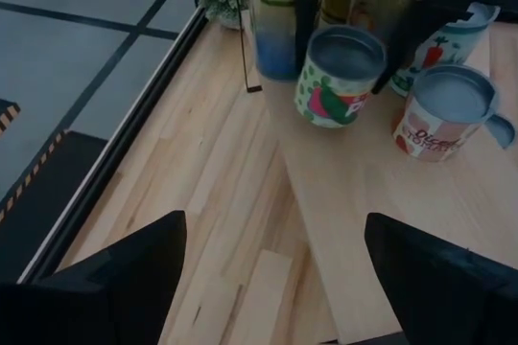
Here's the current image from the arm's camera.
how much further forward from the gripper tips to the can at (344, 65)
16.3 cm
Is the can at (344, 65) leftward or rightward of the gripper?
right
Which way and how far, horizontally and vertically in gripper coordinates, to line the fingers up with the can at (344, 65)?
right by 6.1 cm / up by 5.4 cm
